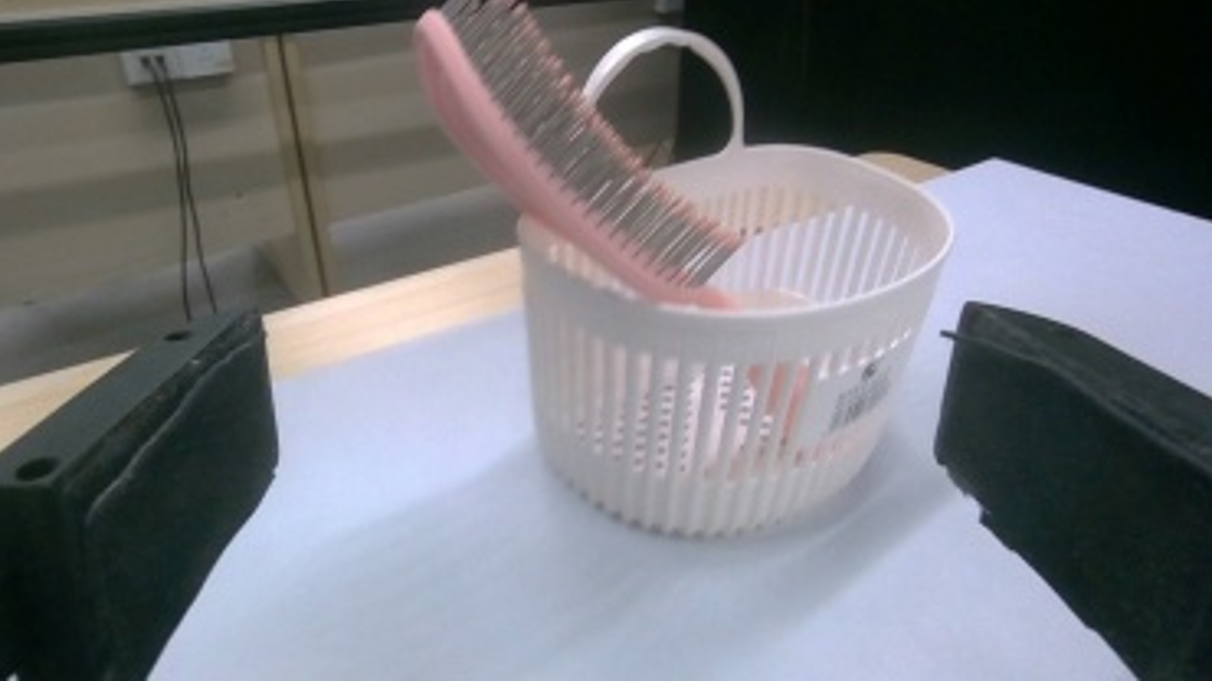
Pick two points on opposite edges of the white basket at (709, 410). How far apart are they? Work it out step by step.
Actual size ~ 13.9 cm
Opposite edges: (521, 246), (889, 403)
Apparent size = sqrt((889 - 521)**2 + (403 - 246)**2) = 400 px
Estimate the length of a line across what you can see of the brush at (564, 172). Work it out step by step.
Actual size ~ 3.5 cm
Opposite edges: (521, 212), (614, 129)
Apparent size = sqrt((614 - 521)**2 + (212 - 129)**2) = 125 px
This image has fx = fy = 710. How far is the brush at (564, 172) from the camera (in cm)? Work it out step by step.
Distance from the camera = focal length * actual size / apparent size = 710 * 3.5 / 125 = 19.9 cm
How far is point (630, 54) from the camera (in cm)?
26.1
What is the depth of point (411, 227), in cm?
174.7
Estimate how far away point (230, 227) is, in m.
1.379
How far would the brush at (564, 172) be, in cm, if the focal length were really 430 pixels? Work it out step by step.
Distance from the camera = focal length * actual size / apparent size = 430 * 3.5 / 125 = 12.0 cm
